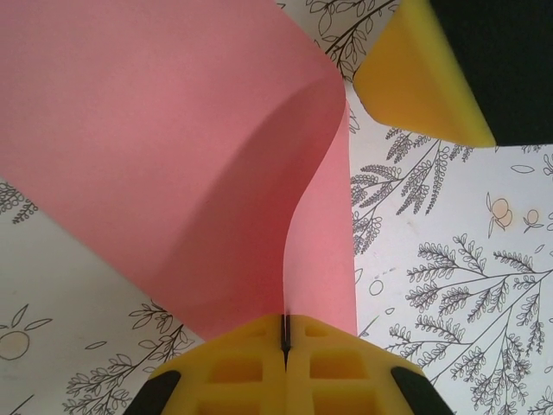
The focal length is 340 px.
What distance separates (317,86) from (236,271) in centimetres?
6.9

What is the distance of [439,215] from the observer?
0.453ft

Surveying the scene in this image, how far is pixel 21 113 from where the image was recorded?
0.307ft

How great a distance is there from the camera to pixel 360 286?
12.9 centimetres

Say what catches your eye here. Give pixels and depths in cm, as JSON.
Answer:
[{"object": "loose curl", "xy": [318, 251], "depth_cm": 12.1}]

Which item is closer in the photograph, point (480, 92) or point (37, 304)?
point (480, 92)

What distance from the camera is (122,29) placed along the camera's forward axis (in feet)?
0.328

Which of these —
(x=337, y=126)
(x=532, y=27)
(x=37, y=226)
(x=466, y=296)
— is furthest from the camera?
(x=466, y=296)

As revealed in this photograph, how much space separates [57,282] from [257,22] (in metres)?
0.103

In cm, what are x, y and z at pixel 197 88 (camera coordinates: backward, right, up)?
(-10.6, -2.6, 3.8)

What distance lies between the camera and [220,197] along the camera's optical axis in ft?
0.360

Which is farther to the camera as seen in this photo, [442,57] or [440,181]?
[440,181]

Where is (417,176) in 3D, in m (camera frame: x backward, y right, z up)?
(-0.134, 0.055, 0.012)

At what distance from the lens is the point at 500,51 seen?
5.8cm

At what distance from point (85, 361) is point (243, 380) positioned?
0.059 meters

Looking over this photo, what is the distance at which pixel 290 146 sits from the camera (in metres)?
0.115

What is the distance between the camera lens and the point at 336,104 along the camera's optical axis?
0.120 m

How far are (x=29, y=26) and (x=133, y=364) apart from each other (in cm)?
10.4
